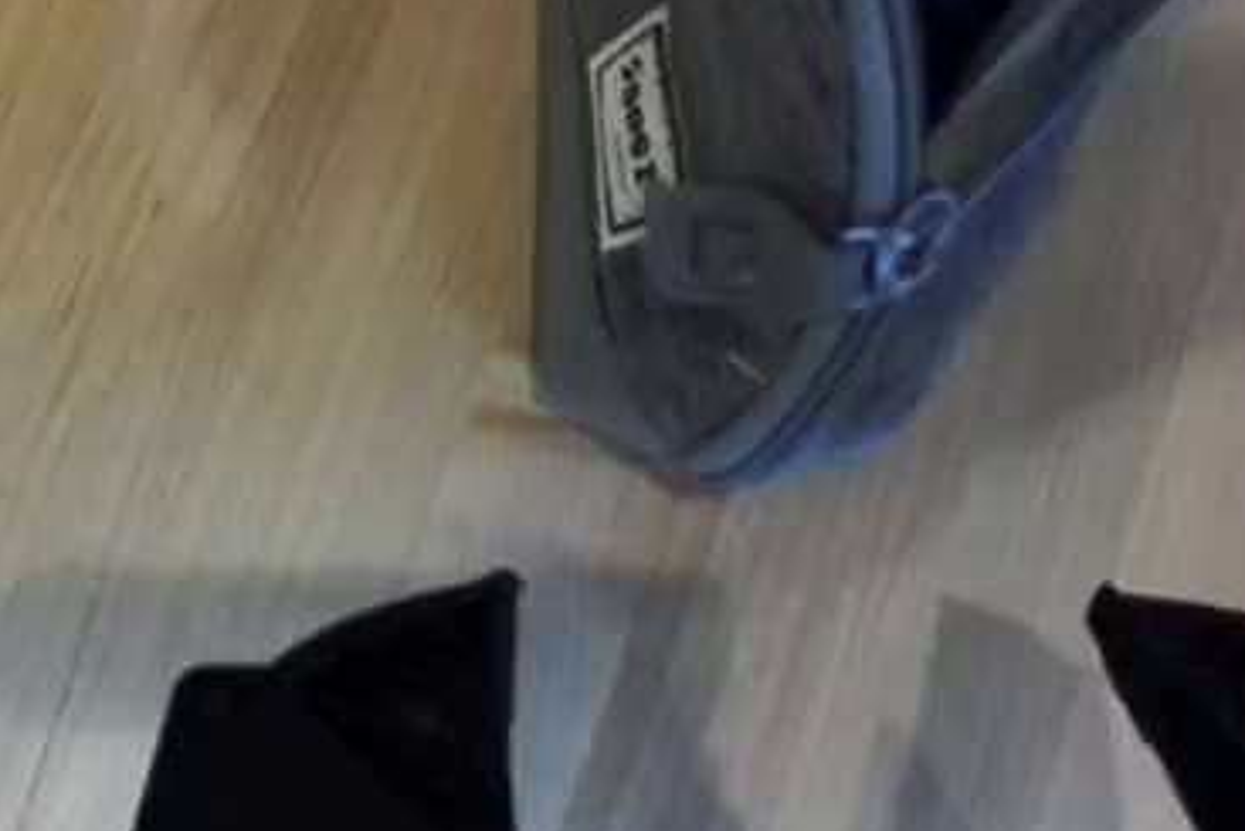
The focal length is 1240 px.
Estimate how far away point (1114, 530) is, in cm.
26.1
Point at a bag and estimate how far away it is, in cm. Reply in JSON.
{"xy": [819, 83], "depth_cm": 17.3}
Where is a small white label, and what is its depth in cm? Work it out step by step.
Pixel: (629, 66)
Opposite edges: (628, 27), (640, 230)
Span in pixels = √((640 − 628)² + (230 − 27)²) = 203 px
Real span ≈ 3.6 cm
Distance from the camera = focal length × real span / span in pixels = 1240 × 3.6 / 203 = 22.0 cm
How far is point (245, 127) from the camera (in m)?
0.247
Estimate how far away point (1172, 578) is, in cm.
26.2
